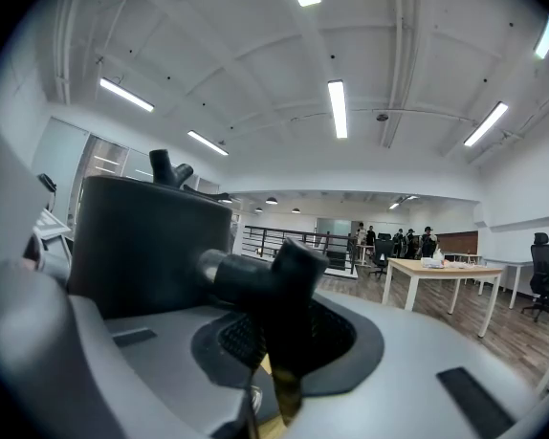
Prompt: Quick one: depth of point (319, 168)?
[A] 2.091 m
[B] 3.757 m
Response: [B]

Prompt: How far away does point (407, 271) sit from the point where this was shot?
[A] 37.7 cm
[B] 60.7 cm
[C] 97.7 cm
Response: [C]

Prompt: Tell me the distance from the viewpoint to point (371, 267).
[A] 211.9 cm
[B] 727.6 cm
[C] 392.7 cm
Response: [C]

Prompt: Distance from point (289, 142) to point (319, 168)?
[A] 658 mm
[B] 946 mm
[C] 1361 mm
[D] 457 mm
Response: [C]

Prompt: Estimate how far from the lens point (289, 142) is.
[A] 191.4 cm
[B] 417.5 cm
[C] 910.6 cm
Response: [B]

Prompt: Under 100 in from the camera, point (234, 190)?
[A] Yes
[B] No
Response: [B]

